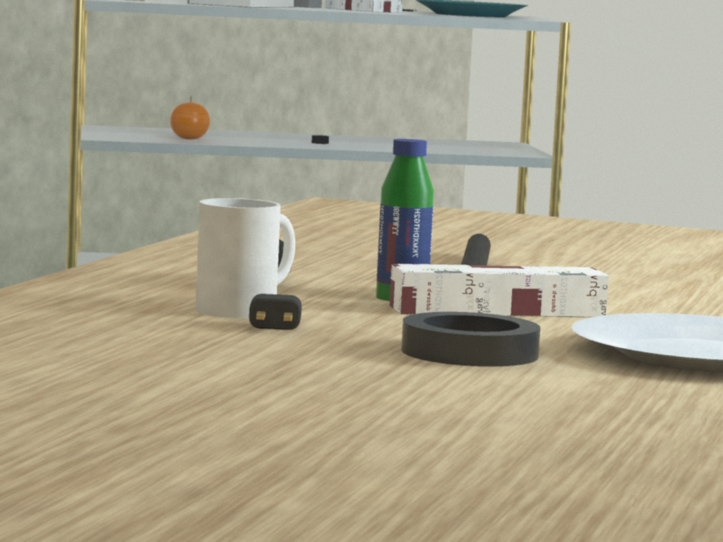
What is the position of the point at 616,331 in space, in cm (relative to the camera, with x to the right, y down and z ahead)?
(20.8, 4.9, 177.0)

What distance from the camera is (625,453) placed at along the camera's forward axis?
1.371 meters

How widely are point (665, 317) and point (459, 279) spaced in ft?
0.594

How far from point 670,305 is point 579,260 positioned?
28.1cm

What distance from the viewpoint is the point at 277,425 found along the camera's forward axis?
1.404 m

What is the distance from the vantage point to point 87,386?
1.497 metres

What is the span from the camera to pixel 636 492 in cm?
126.9

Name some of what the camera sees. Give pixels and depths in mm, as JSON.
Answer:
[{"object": "charger", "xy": [275, 311], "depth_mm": 1757}, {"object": "mug", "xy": [239, 254], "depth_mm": 1797}]

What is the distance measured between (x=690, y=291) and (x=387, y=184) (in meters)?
0.348

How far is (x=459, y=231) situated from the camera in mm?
2458

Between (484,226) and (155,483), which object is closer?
(155,483)

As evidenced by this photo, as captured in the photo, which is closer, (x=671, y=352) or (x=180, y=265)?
(x=671, y=352)

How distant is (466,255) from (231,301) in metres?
0.360

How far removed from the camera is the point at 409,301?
1863 millimetres

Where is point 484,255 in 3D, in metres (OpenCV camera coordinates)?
(0.120, -0.015, 2.110)

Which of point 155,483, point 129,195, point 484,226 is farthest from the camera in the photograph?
point 129,195

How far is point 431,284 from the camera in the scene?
186.5cm

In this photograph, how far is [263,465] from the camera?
1292 millimetres
